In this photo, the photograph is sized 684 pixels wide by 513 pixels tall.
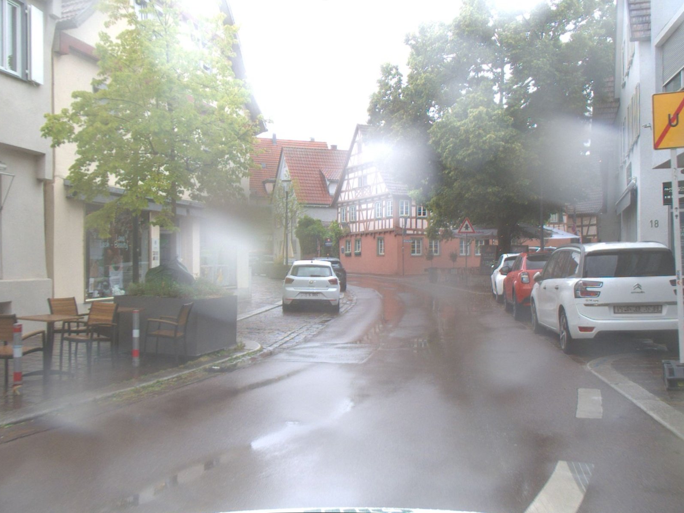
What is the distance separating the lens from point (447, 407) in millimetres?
7030

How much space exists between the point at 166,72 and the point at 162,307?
10.6 feet

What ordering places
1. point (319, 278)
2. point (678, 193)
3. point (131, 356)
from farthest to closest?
point (319, 278) > point (678, 193) > point (131, 356)

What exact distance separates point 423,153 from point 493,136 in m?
9.17

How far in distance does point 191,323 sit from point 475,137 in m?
15.6

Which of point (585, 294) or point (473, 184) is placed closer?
point (585, 294)

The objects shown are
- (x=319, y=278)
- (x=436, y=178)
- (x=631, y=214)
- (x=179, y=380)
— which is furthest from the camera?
(x=436, y=178)

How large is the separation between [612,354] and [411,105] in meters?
20.9

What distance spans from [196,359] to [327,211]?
54683 mm

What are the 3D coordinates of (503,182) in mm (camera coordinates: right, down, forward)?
(6154, -2677, 26455)

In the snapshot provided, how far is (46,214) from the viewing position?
1428cm

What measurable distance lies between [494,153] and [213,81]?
14.3 m

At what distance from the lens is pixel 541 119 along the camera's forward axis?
2562cm

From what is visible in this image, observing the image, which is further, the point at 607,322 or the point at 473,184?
the point at 473,184

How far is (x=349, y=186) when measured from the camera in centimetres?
5456

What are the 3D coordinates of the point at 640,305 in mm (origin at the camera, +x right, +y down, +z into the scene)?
(4243, 660, 9956)

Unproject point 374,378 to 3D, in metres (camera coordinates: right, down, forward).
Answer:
(0.41, 1.50, 8.93)

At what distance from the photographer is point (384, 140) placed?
28.8 meters

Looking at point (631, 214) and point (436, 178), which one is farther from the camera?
point (436, 178)

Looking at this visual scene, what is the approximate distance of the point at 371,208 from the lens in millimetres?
51831

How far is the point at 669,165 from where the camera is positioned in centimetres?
1581

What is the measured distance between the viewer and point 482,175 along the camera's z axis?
25041 mm

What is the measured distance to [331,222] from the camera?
57035 millimetres
